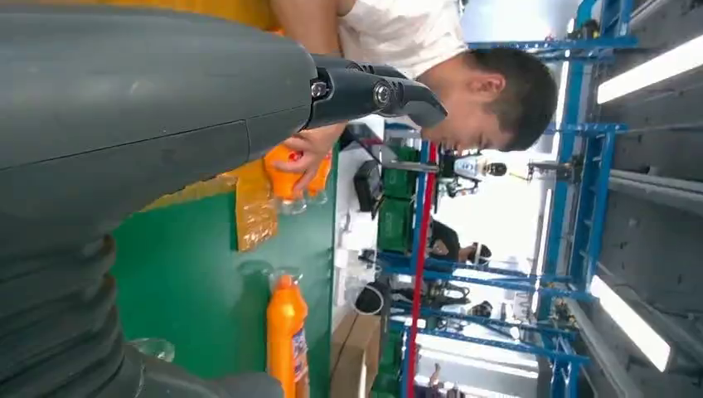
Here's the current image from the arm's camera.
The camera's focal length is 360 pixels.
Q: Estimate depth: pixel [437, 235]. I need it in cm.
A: 297.4 cm.
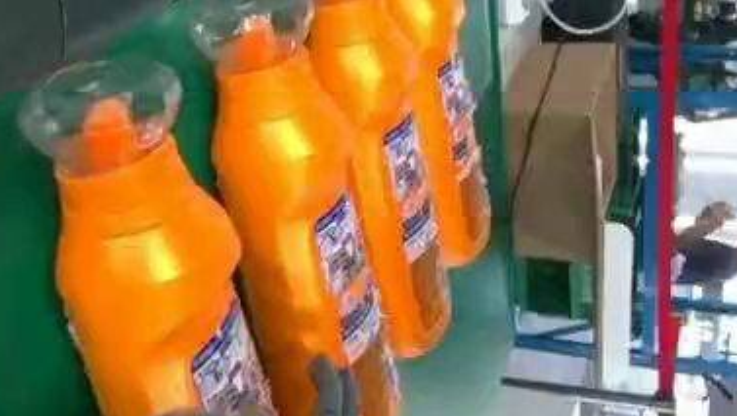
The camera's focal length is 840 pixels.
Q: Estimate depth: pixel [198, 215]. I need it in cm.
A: 33.8 cm.
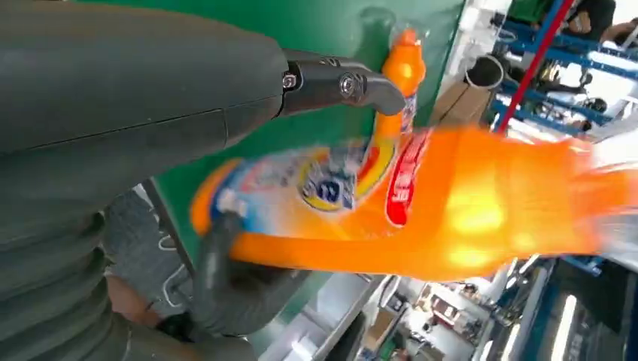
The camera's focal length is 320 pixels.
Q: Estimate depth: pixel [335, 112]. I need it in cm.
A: 52.2 cm.
